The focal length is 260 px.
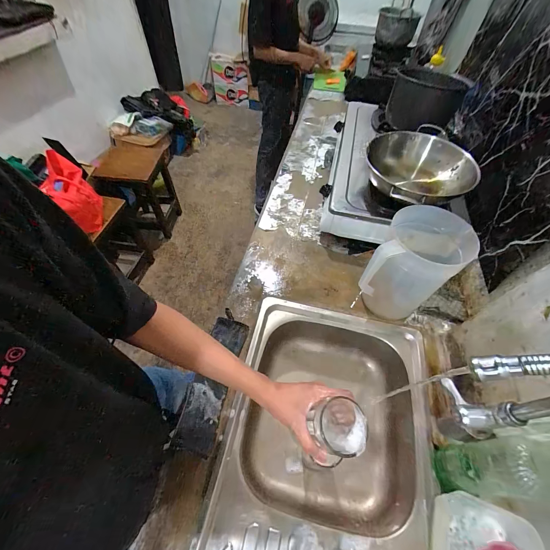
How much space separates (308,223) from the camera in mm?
856

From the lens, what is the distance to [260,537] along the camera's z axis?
429 millimetres

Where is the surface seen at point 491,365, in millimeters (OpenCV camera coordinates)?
(169, 71, 206)

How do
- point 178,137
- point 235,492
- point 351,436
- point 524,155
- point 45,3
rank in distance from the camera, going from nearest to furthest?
point 351,436
point 235,492
point 524,155
point 45,3
point 178,137

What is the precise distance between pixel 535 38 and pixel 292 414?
1.081 meters

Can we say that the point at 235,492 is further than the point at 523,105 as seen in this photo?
No

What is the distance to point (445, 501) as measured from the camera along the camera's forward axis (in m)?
0.452

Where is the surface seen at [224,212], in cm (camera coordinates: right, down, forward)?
(-39.6, -48.9, 206.9)

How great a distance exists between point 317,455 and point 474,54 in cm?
137.6

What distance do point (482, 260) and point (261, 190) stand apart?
171.8 centimetres

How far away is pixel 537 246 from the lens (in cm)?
51.0

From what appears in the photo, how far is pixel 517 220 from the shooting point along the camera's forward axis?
1.938ft

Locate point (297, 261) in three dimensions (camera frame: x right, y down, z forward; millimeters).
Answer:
(66, -40, 770)

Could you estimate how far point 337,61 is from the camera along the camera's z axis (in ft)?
5.489

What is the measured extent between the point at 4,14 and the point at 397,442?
2.550 meters

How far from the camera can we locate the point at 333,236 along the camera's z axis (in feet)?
2.643

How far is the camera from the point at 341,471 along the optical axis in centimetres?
58.1

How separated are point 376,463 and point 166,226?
1.855 metres

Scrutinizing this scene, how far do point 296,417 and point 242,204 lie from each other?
6.709ft

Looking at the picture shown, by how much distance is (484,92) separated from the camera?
2.743ft

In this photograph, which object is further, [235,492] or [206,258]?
[206,258]

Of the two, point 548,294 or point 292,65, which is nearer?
point 548,294

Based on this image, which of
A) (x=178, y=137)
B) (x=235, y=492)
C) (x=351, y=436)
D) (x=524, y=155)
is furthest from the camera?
(x=178, y=137)
